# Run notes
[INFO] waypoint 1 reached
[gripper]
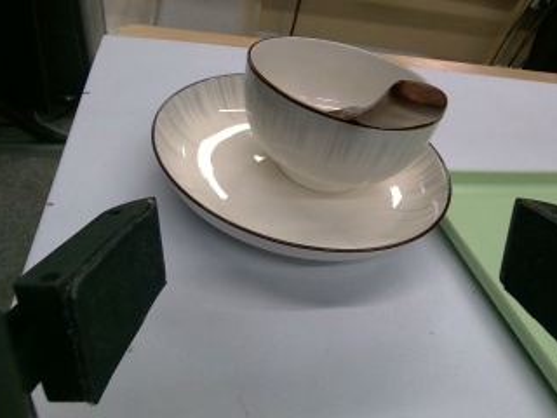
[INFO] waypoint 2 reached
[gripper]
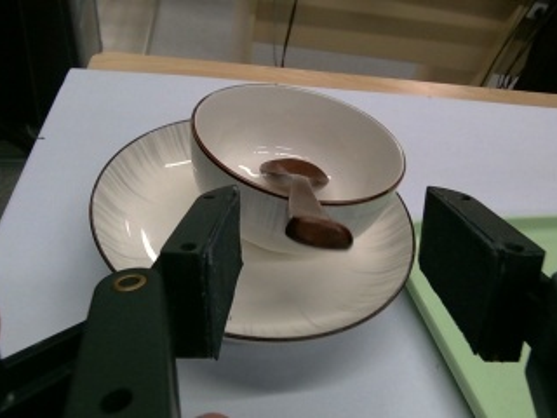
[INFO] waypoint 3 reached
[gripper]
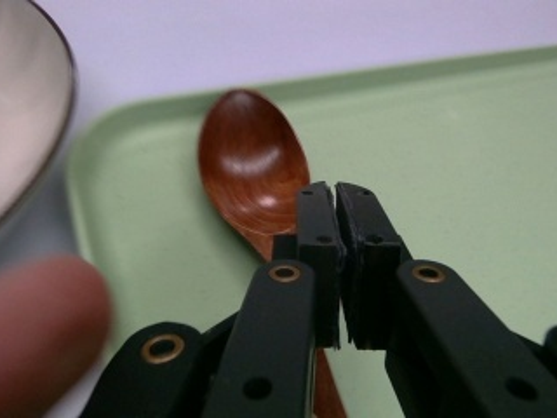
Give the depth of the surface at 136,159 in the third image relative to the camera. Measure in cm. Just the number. 15.4
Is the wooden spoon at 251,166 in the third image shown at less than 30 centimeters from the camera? Yes.
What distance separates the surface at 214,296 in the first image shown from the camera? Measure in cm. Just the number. 18.1
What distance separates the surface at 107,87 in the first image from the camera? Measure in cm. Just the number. 30.3
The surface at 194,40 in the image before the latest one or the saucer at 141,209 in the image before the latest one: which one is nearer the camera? saucer at 141,209 in the image before the latest one
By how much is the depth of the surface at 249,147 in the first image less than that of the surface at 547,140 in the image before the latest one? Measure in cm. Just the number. 16.8
